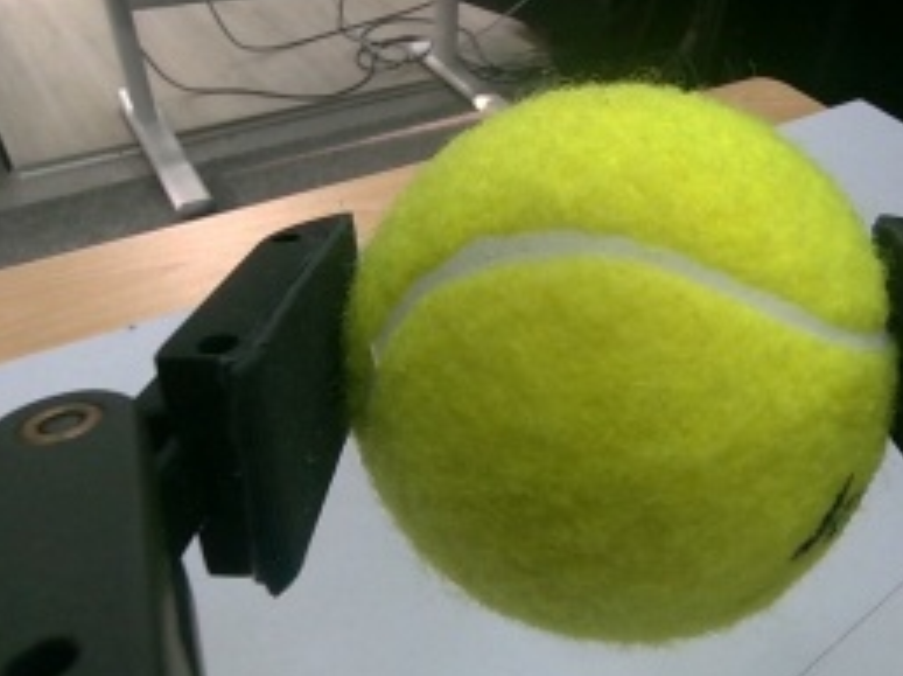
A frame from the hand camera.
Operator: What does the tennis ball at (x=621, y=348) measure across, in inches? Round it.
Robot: 3 inches
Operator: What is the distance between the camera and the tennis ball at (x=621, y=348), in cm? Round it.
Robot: 8 centimetres
